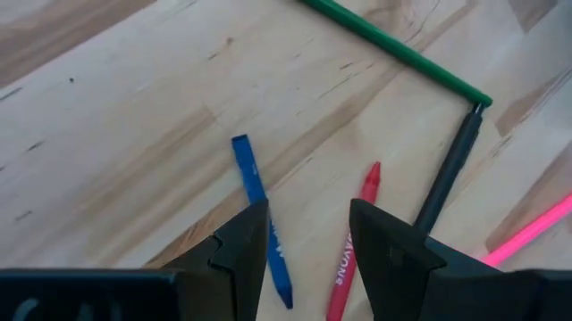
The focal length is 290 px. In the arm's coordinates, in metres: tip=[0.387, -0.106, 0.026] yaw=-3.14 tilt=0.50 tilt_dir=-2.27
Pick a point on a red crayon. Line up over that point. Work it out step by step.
Red crayon: pixel (346, 270)
Spot straight below the gripper: (282, 202)
Offset right in the image ≈ 0.036 m
Offset up in the image ≈ -0.038 m
Image right, in the arm's axes = (cos(yaw), sin(yaw)) = (cos(-3.14), sin(-3.14)) = (-1.000, -0.002)
Image up, in the arm's axes = (-sin(yaw), cos(yaw)) = (0.002, -1.000)
Move = offset right × image right + offset up × image up = 0.036 × (-1.000, -0.002) + (-0.038) × (0.002, -1.000) = (-0.036, 0.038) m
Target = tip + move = (0.387, -0.106) + (-0.036, 0.038) = (0.351, -0.068) m
Length of the move = √((-0.036)² + 0.038²) = 0.052 m
Lined up before the move (within 0.02 m)? 0.052 ≥ 0.02, so no
